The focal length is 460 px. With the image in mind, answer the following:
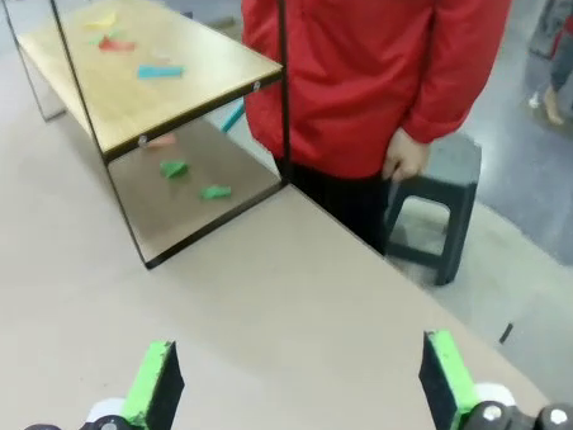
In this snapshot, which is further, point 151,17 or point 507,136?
point 507,136

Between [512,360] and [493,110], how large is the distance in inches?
55.60

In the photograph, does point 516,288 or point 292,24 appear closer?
point 292,24

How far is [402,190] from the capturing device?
4.292 ft

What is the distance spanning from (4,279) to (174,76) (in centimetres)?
31.5

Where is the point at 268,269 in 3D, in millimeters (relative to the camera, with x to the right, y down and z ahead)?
(-20, 58, 483)

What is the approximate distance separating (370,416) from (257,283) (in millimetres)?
180

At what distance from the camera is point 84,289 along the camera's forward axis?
18.32 inches

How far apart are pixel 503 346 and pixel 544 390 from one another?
0.647ft

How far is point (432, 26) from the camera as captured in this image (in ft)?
1.984

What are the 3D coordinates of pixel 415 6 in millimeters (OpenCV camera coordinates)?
(182, -293, 580)

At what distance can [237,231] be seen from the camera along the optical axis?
0.522 metres

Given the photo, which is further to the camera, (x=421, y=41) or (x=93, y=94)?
(x=421, y=41)

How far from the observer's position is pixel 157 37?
20.45 inches

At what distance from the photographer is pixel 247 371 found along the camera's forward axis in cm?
40.3

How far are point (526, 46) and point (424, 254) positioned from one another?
2261mm

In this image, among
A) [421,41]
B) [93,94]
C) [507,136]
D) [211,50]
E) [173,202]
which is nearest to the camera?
[93,94]

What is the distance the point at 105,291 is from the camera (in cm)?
46.5

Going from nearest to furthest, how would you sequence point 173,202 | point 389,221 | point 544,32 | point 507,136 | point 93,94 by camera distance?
point 93,94, point 173,202, point 389,221, point 507,136, point 544,32

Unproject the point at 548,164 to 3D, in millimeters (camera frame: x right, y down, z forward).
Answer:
(1232, -239, 1896)

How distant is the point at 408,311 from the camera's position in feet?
1.455

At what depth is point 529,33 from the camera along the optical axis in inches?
114.40

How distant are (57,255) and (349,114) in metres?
0.465
